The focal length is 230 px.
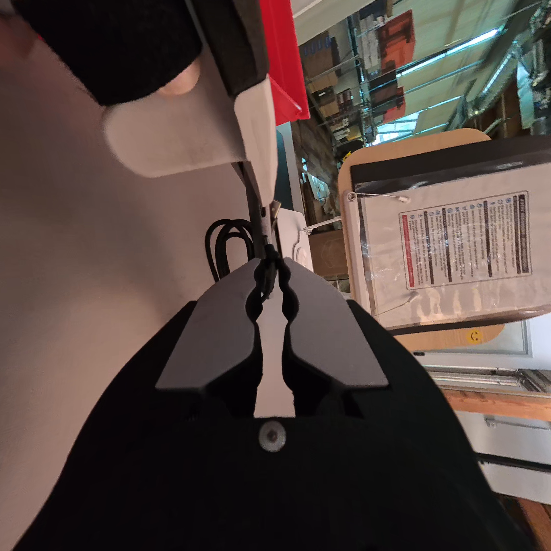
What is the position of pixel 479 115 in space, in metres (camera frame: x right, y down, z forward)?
(3.948, -3.102, 4.483)

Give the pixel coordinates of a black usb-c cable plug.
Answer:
(267, 276)

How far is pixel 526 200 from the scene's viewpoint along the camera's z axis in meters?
0.34

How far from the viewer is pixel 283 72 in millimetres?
313

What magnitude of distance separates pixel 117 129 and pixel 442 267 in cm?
43.6

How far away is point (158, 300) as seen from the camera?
205 mm

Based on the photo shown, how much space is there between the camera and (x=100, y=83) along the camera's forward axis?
6.3 cm

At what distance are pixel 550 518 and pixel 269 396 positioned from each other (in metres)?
7.61

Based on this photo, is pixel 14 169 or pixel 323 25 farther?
pixel 323 25

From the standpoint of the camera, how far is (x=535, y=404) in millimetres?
2115

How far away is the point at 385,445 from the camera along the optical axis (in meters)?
0.05

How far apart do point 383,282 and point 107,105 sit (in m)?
0.39

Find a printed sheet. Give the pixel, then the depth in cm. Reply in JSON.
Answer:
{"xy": [446, 238], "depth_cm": 36.6}

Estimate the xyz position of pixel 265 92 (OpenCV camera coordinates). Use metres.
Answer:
(-0.003, -0.062, 0.078)

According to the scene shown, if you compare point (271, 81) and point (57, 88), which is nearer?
point (57, 88)

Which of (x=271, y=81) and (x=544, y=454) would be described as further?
(x=544, y=454)

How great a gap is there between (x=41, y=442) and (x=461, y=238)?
50.7cm

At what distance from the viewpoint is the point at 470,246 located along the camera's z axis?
0.36 meters

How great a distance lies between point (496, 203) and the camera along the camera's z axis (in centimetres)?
34.9
